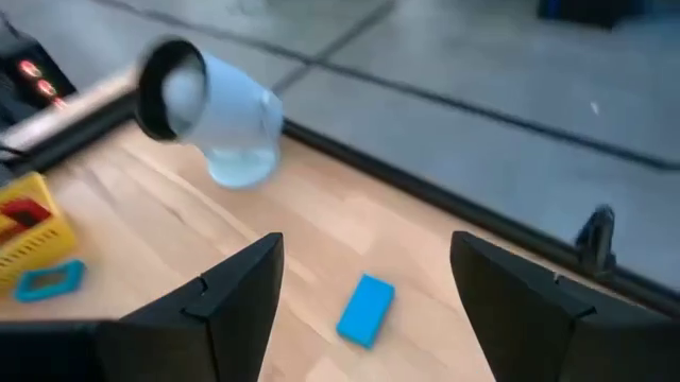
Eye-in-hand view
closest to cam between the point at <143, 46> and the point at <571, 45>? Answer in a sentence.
The point at <143, 46> and the point at <571, 45> differ in depth, and the closer of them is the point at <571, 45>.
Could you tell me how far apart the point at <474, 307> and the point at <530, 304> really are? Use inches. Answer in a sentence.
The direct distance between the point at <474, 307> and the point at <530, 304> works out to 0.9 in.
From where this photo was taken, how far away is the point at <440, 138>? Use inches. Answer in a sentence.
The point at <440, 138> is at a depth of 65.9 in.
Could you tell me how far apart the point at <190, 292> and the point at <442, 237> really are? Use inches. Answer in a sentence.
A straight line from the point at <190, 292> to the point at <442, 237> would be 13.7 in long.
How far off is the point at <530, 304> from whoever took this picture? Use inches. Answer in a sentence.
The estimated depth of the point at <530, 304> from the camera is 2.7 in.
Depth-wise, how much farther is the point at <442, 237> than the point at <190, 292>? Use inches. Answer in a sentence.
With the point at <190, 292> set to zero depth, the point at <442, 237> sits at 12.4 in.
